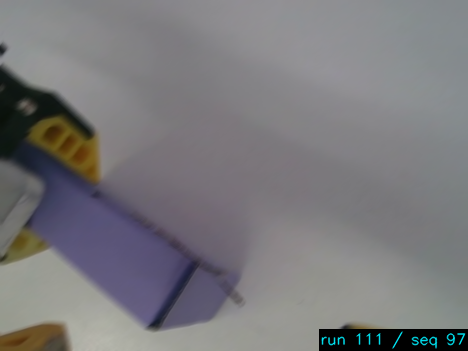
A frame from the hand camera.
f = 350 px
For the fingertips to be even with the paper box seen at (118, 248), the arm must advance 7 centimetres.
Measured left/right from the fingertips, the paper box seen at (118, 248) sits 4 centimetres left.
